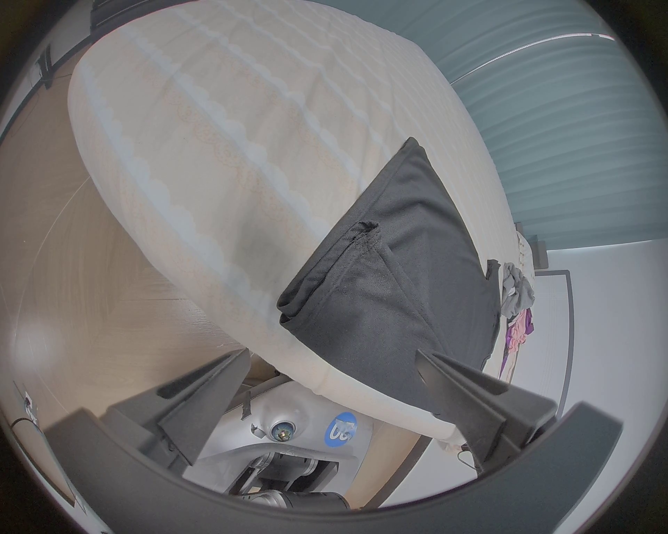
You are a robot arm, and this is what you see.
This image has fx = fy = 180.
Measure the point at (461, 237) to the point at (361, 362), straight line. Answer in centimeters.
Approx. 29.3cm.
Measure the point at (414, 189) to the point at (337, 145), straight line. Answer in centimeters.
Approx. 12.2cm.
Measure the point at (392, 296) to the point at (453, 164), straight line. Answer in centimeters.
Approx. 37.8cm.
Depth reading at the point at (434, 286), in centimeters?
Approx. 22.9cm.
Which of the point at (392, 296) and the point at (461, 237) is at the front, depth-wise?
The point at (392, 296).
